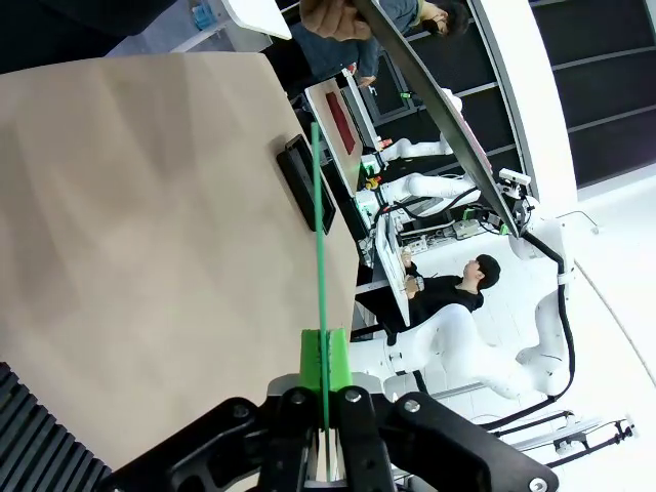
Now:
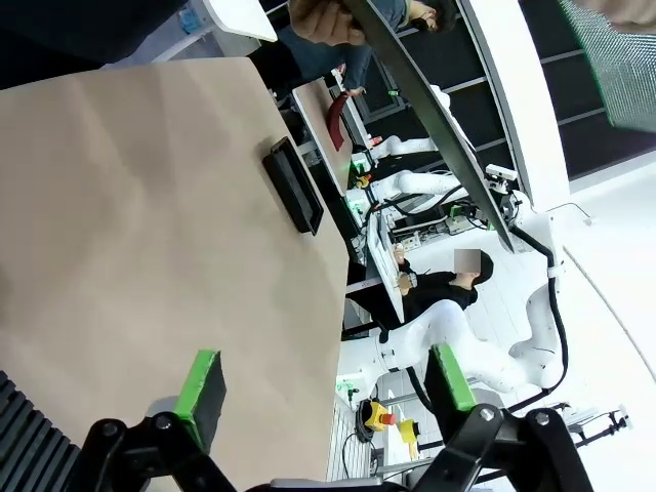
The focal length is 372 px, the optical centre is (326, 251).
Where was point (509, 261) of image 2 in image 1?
[517, 267]
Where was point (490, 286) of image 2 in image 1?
[496, 291]
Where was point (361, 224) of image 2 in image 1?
[369, 226]
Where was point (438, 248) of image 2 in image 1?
[444, 252]
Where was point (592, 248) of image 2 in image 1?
[599, 257]
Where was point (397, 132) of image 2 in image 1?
[407, 135]
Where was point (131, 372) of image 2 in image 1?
[140, 368]
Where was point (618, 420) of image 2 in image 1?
[624, 429]
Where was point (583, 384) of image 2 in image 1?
[586, 393]
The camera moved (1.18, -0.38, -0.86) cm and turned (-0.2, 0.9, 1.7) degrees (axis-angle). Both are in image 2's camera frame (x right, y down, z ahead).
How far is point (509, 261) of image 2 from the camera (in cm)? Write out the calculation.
Match in image 1: (517, 267)
Lens distortion: too large to triangulate
Depth by eye ≈ 409.2 cm
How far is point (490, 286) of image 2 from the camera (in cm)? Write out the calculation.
Match in image 1: (496, 291)
Lens distortion: too large to triangulate
Depth by eye ≈ 395.4 cm
